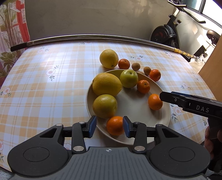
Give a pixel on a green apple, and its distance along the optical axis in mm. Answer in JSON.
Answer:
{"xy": [129, 78], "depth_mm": 243}

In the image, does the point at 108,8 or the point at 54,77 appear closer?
the point at 54,77

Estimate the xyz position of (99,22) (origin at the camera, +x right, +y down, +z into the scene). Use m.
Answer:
(-0.135, -0.957, 1.152)

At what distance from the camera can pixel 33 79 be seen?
0.810 ft

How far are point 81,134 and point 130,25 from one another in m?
1.582

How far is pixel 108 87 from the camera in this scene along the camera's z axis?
0.673 feet

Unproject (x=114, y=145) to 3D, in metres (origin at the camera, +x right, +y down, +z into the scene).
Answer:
(0.010, 0.097, 0.177)

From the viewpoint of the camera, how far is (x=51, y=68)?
0.283 meters

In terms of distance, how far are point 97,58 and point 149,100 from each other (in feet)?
0.740

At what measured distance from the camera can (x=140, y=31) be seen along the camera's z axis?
1327mm

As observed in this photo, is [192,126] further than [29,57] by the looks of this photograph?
No

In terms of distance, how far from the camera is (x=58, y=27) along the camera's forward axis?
107.4 cm

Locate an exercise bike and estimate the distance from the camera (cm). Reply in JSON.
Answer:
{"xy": [166, 34], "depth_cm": 100.4}

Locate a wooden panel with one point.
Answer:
(213, 69)

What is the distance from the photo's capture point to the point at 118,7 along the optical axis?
100.0cm

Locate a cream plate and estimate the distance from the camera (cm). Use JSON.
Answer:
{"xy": [136, 110], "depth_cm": 23.1}

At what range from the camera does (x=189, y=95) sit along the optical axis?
17.8cm

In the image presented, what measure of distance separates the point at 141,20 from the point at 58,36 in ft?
4.362

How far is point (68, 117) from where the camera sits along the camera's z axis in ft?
0.660

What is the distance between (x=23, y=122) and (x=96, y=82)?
0.639 ft

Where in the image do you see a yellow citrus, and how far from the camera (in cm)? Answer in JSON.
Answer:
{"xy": [108, 59], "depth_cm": 27.9}

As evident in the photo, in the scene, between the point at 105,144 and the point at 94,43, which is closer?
the point at 105,144

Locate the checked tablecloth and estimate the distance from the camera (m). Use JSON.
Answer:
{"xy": [48, 82], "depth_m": 0.248}
